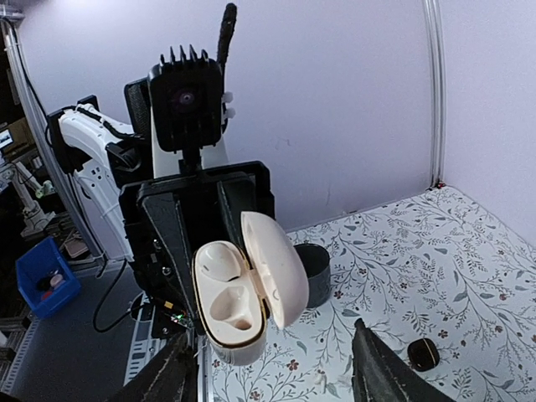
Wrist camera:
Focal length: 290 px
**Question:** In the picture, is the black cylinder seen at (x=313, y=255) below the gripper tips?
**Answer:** No.

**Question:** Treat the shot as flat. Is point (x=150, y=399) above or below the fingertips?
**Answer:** Point (x=150, y=399) appears below the fingertips in the shot.

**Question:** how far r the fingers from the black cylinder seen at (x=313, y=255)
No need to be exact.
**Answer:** approx 42 cm

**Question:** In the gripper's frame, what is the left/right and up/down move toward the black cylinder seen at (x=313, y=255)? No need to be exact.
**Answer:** It's 8 cm to the right and 22 cm down.

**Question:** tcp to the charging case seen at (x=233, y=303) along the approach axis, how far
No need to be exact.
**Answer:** Roughly 1 cm.

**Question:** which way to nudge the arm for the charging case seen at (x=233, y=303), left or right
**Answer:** The charging case seen at (x=233, y=303)? left.

